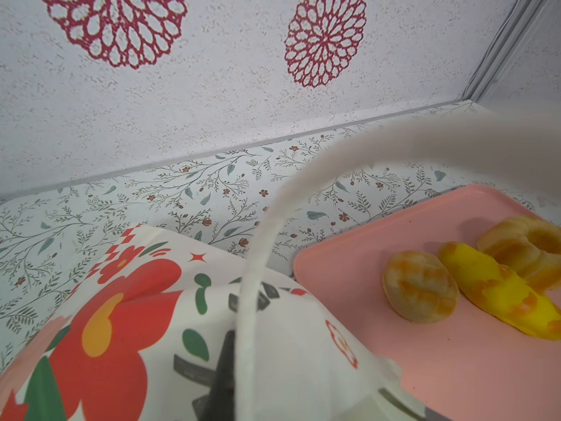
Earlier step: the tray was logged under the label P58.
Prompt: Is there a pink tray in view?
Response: Yes, there is.

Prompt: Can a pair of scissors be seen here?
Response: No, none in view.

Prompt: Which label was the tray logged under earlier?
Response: P58

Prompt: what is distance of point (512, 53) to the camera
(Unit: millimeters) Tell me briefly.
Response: It's about 649mm away.

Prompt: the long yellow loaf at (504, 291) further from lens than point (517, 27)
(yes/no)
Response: No

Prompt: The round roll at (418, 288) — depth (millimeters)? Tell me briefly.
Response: Depth: 297mm.

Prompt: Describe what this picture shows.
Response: A blurry white curved shape crosses in front of a flower-patterned item and a pink tray of bread-like pieces, on a leafy-print surface by a pale wall with red designs.

